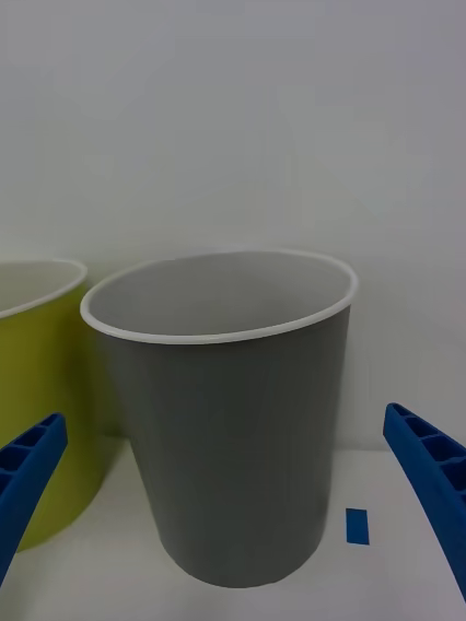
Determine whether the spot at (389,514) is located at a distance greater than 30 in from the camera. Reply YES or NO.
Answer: NO.
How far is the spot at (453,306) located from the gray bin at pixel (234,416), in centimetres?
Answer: ~26.0 cm.
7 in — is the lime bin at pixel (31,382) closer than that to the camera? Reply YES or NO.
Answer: NO.
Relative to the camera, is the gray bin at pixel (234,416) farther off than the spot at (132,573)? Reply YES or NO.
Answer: NO.
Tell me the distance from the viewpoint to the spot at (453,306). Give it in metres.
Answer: ~0.407 m.
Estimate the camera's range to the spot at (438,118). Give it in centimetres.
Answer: ~34.9 cm.
